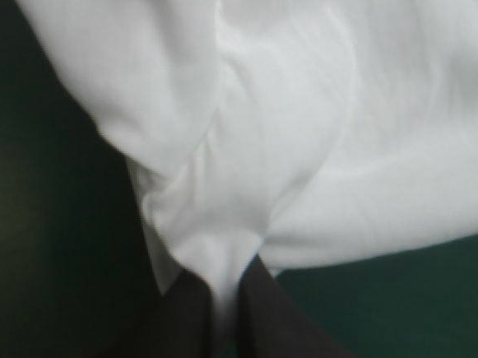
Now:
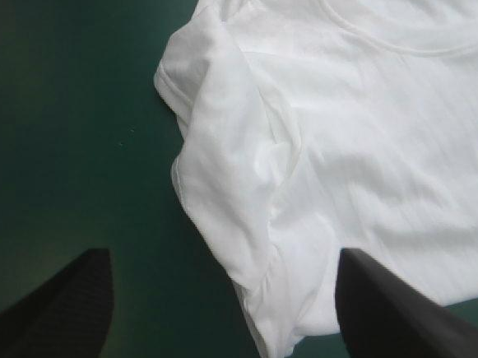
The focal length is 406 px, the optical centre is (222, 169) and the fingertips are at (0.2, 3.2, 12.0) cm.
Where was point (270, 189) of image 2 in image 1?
out of view
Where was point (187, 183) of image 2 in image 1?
out of view
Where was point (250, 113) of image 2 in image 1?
out of view
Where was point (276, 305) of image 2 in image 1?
[226, 206]
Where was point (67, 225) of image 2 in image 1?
out of view
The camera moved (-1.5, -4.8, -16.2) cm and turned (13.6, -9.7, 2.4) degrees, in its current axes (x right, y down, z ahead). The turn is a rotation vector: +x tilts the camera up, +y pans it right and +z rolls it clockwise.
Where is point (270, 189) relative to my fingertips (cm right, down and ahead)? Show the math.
In image 1: out of view, so can't triangulate
Estimated depth ~ 27.5 cm
Right of the camera = (x - centre x) * depth / focal length = (270 - 222) * 27.5 / 406 = 3.3 cm
Down from the camera = (y - centre y) * depth / focal length = (189 - 169) * 27.5 / 406 = 1.4 cm
From the fingertips = (right, down, depth) - fingertips = (3.3, 1.4, 27.5) - (0.2, 3.2, 12.0) = (3.1, -1.8, 15.5) cm
Between the fingers? no
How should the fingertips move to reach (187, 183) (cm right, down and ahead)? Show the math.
In image 1: out of view, so can't triangulate
Estimated depth ~ 26.6 cm
Right of the camera = (x - centre x) * depth / focal length = (187 - 222) * 26.6 / 406 = -2.3 cm
Down from the camera = (y - centre y) * depth / focal length = (183 - 169) * 26.6 / 406 = 0.9 cm
From the fingertips = (right, down, depth) - fingertips = (-2.3, 0.9, 26.6) - (0.2, 3.2, 12.0) = (-2.5, -2.3, 14.6) cm
Between the fingers? no
